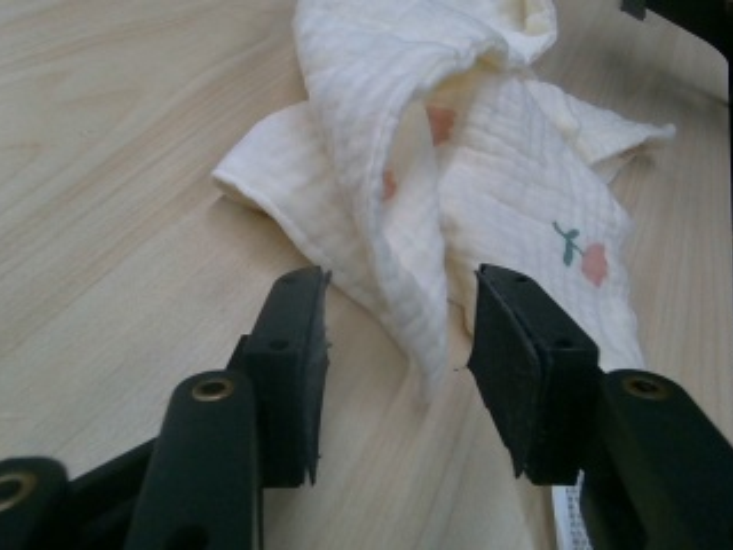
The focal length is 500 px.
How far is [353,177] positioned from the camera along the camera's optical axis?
0.343 ft

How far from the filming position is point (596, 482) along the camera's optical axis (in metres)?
0.071

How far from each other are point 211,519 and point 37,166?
5.42 inches

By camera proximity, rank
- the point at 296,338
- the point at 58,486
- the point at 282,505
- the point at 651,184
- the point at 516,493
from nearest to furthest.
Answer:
the point at 58,486 < the point at 296,338 < the point at 282,505 < the point at 516,493 < the point at 651,184

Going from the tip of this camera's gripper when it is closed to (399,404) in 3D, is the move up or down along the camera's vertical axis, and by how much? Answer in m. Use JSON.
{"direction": "down", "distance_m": 0.028}

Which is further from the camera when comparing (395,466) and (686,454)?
(395,466)

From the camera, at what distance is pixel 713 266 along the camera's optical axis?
0.736 feet

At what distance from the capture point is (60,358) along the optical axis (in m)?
0.116

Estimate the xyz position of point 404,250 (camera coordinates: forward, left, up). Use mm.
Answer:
(120, -9, 6)

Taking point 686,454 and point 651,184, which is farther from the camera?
point 651,184

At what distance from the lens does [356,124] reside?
0.107 meters

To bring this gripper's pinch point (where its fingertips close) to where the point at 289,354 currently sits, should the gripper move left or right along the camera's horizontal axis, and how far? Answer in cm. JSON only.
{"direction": "left", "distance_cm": 1.7}

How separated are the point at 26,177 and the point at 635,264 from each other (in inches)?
8.71

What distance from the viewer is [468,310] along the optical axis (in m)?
0.159

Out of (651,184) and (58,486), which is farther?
(651,184)

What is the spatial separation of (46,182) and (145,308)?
5.1cm

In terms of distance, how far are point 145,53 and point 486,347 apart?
0.172 meters

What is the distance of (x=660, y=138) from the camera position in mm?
241

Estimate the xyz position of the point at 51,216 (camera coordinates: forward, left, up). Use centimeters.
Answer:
(13.5, 8.8, 1.6)

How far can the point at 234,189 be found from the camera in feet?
0.486

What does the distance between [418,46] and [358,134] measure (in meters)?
0.041

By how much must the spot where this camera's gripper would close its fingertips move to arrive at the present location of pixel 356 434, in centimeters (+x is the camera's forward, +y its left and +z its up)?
(1.5, 0.9, -3.4)

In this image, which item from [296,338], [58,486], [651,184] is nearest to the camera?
[58,486]

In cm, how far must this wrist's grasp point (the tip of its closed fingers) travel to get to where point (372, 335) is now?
3.4

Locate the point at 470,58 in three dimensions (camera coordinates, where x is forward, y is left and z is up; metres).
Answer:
(0.146, -0.030, 0.064)

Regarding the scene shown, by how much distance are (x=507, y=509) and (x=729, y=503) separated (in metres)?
0.087

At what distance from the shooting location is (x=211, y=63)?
19.5 centimetres
